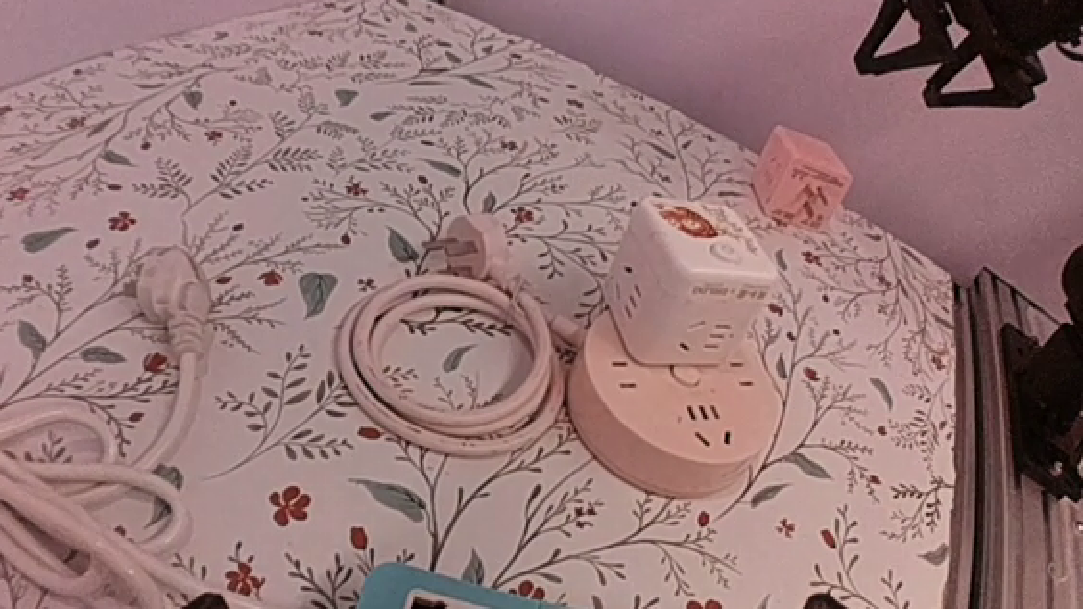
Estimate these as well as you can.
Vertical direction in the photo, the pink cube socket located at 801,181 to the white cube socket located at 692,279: down.
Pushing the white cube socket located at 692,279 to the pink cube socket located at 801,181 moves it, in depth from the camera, farther
